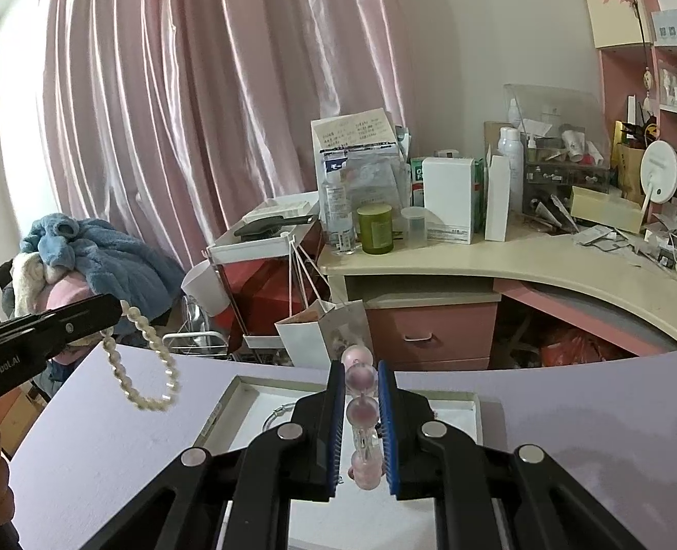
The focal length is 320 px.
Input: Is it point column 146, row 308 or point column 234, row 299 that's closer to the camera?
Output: Point column 234, row 299.
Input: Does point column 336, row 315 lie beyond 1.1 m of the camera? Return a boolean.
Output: False
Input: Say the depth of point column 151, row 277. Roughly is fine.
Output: 1.03 m.
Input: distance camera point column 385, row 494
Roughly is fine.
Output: 0.24 m.
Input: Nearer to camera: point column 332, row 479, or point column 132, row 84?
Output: Point column 332, row 479.
